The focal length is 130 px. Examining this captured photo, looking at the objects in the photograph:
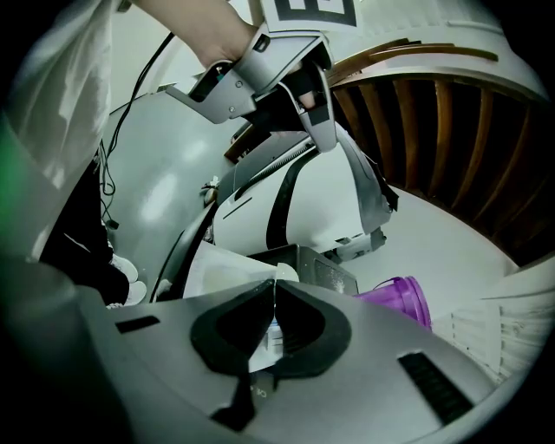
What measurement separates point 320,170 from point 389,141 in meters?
1.256

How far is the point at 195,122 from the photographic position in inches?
48.29

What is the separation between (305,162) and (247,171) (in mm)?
343

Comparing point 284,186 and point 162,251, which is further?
point 162,251

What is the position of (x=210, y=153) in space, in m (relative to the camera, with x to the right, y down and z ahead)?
(-0.725, -0.705, 1.263)

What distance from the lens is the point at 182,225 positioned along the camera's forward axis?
0.811 metres

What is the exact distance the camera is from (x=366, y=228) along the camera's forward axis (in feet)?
1.541

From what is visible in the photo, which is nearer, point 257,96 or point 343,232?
point 257,96

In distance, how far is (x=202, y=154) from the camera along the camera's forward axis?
46.17 inches

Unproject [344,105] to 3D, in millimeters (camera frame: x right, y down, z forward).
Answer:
(650, -1072, 940)

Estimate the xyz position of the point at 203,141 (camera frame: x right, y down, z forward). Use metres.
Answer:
(-0.816, -0.844, 1.233)

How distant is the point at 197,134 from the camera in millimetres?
1198

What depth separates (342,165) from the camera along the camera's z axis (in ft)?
1.257

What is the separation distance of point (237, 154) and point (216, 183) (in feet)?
2.146

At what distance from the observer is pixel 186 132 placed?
43.19 inches

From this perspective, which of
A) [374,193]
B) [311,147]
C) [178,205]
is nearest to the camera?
[374,193]

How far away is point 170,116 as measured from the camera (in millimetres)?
979

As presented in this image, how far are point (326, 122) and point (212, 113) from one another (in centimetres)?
10.7

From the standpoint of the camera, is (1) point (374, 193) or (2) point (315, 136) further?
(1) point (374, 193)

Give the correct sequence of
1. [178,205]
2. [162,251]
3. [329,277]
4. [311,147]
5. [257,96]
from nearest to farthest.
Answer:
[257,96], [329,277], [311,147], [162,251], [178,205]

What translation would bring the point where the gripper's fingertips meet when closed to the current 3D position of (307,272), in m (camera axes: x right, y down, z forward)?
(0.059, 0.041, 0.103)

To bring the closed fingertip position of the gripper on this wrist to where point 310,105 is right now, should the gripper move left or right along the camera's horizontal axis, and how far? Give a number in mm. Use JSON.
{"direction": "right", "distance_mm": 37}

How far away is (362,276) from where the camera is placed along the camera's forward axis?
3.937 feet

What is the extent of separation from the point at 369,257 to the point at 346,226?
115.6 cm

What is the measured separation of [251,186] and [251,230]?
0.685ft

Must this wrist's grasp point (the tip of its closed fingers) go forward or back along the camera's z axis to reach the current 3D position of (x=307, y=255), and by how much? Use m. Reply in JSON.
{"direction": "forward", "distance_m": 0.125}

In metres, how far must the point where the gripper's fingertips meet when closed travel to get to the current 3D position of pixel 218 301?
0.049
